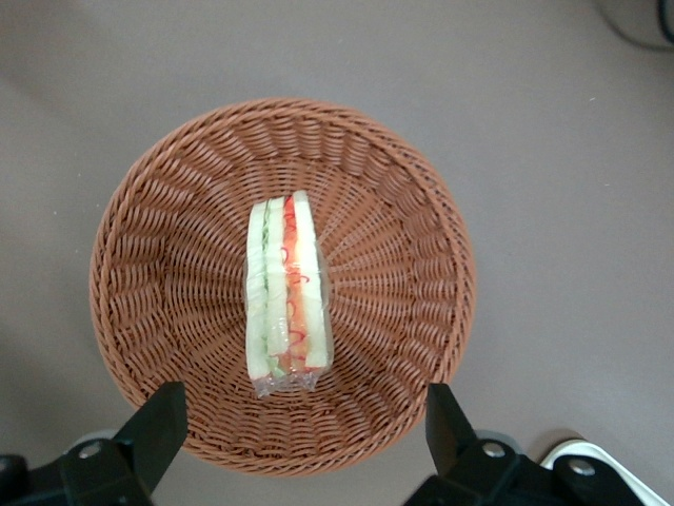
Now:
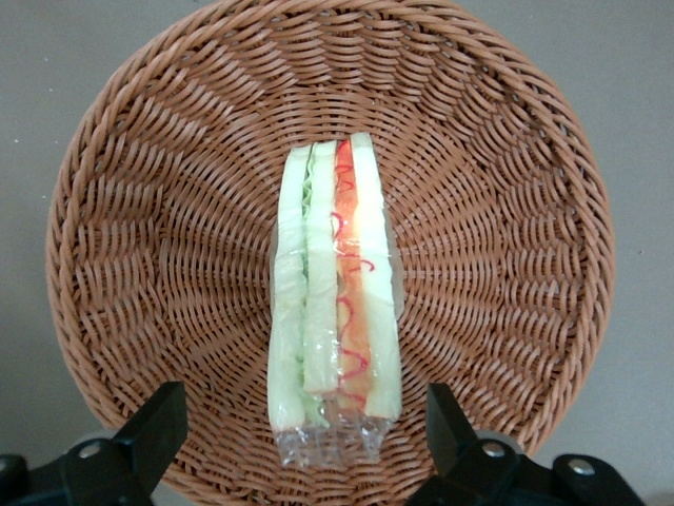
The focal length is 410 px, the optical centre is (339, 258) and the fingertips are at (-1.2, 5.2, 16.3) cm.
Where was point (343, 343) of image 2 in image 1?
[290, 327]
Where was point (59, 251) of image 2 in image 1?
[98, 287]
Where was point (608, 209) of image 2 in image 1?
[466, 230]
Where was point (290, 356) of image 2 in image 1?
[258, 336]
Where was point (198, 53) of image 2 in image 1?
[186, 149]
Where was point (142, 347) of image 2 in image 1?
[157, 353]
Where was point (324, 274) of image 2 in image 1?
[277, 286]
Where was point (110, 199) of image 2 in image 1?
[130, 249]
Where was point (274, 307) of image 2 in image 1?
[247, 309]
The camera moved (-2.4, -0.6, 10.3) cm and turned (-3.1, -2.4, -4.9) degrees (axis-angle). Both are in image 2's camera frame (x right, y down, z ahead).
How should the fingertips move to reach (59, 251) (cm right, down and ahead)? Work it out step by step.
In image 1: (98, 287)
Lens distortion: small
Corrected for the turn = (98, 287) rotated by (3.1, 2.4, 4.9) degrees = (120, 245)
Shift in x = 120 - 59 = 61 px
Pixels from centre = 120 - 339 = -219 px
Depth = (focal length * move right - pixels from centre * move ahead) / shift = (410 * (-2.4) - (-219) * 10.3) / 61 = (-984 - (-2255.7)) / 61 = 1271.7 / 61 = 20.8 cm
Right of the camera ≈ -14.4 cm
Down from the camera ≈ -0.4 cm
From the fingertips = (right, down, depth) - fingertips = (-14.4, -0.4, 20.8) - (-1.2, 5.2, 16.3) = (-13.2, -5.6, 4.5) cm
Between the fingers? no
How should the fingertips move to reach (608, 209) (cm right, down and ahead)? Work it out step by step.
In image 1: (466, 230)
Lens distortion: small
Corrected for the turn = (466, 230) rotated by (3.1, 2.4, 4.9) degrees = (489, 219)
Shift in x = 489 - 608 = -119 px
Pixels from centre = 489 - 339 = 150 px
Depth = (focal length * move right - pixels from centre * move ahead) / shift = (410 * (-2.4) - 150 * 10.3) / (-119) = (-984 - 1545) / (-119) = -2529 / (-119) = 21.3 cm
Right of the camera = (x - centre x) * depth / focal length = (608 - 339) * 21.3 / 410 = 14.0 cm
Down from the camera = (y - centre y) * depth / focal length = (209 - 258) * 21.3 / 410 = -2.5 cm
From the fingertips = (right, down, depth) - fingertips = (14.0, -2.5, 21.3) - (-1.2, 5.2, 16.3) = (15.2, -7.7, 5.0) cm
Between the fingers? no
